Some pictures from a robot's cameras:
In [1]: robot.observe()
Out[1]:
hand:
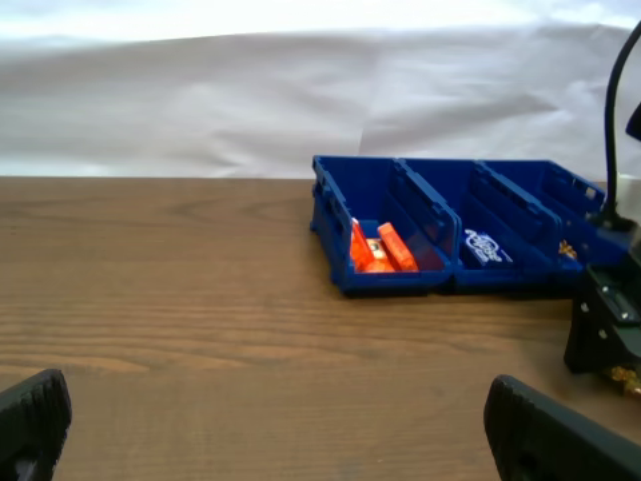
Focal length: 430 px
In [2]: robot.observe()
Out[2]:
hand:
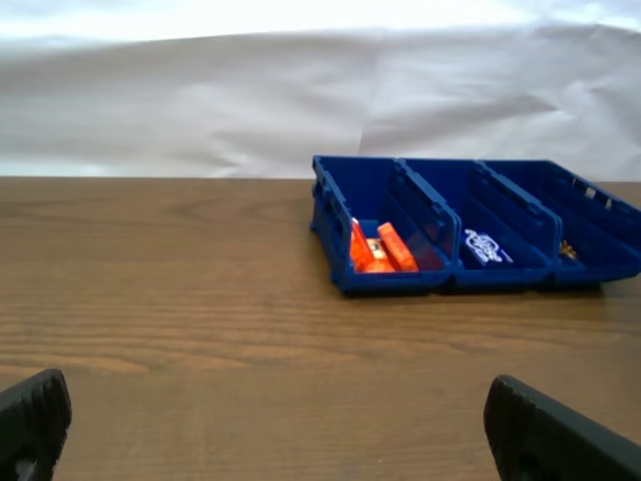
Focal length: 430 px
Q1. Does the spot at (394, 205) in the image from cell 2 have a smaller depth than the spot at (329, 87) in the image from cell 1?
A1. Yes

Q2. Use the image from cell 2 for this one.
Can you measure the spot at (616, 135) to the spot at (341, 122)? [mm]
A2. 436 millimetres

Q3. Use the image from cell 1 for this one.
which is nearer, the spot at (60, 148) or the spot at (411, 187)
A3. The spot at (411, 187)

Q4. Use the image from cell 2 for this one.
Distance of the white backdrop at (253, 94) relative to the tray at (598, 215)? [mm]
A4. 418 millimetres

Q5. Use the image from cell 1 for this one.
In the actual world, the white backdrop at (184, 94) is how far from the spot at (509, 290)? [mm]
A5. 441 millimetres

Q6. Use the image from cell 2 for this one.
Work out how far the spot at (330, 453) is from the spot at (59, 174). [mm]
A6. 519 millimetres

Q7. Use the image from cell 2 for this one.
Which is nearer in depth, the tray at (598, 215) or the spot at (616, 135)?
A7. The tray at (598, 215)

